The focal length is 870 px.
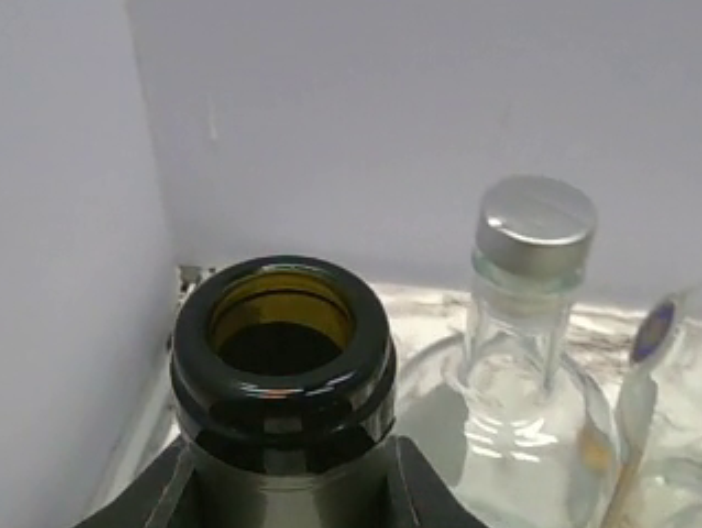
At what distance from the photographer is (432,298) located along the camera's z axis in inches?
22.50

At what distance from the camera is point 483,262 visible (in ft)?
0.83

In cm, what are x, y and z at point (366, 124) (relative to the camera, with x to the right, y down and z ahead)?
(0.9, -8.1, 51.8)

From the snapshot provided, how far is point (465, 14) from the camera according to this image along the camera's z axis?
1.530 ft

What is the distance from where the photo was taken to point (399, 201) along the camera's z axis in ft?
1.80

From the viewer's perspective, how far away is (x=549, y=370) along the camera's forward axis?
28.8 cm

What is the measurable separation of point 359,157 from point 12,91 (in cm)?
21.9

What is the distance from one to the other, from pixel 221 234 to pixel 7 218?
0.722 ft

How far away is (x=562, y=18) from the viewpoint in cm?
45.9

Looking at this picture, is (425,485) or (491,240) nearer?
(425,485)

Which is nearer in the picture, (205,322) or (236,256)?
(205,322)

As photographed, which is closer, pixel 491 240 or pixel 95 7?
pixel 491 240

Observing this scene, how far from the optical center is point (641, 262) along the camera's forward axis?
1.795ft

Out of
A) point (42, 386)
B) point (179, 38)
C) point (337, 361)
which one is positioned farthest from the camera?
point (179, 38)

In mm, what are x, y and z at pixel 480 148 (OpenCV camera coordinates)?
(76, -67, 516)

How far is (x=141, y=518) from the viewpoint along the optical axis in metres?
0.10

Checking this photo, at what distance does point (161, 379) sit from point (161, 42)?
202mm

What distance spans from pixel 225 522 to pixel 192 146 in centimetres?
44.9

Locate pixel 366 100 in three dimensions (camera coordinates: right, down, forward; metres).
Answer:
(0.009, -0.093, 0.508)

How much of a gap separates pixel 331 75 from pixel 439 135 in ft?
0.23

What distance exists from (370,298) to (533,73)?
0.39m

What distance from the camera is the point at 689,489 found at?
0.35m

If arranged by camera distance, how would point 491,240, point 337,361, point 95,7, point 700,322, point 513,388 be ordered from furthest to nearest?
point 95,7, point 700,322, point 513,388, point 491,240, point 337,361
